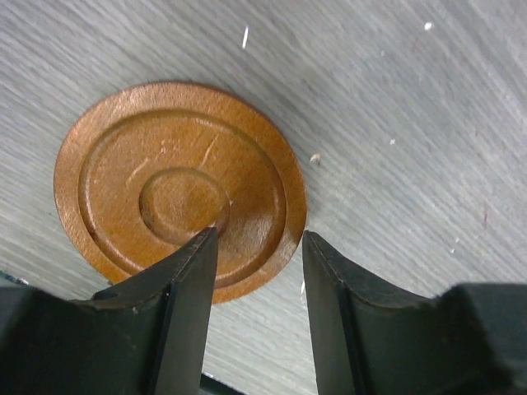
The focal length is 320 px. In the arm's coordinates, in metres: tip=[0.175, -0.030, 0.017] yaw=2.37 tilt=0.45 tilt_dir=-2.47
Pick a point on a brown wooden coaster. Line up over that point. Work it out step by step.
Brown wooden coaster: at (165, 160)
Going straight down, the gripper lands at: (258, 233)
Offset right in the picture: about -0.038 m
Offset up in the picture: about 0.035 m
Picture right, in the arm's axes = (cos(yaw), sin(yaw)) = (cos(2.37), sin(2.37)) = (-0.717, 0.697)
Picture up, in the arm's axes = (-sin(yaw), cos(yaw)) = (-0.697, -0.717)
Move = offset right * picture right + offset up * picture up = -0.038 * (-0.717, 0.697) + 0.035 * (-0.697, -0.717) = (0.003, -0.052) m
Target = tip + move = (0.175, -0.030) + (0.003, -0.052) = (0.178, -0.082) m
Distance to move = sqrt(0.003^2 + (-0.052)^2) = 0.052 m
Lined up already (within 0.02 m)? 0.052 >= 0.02, so no
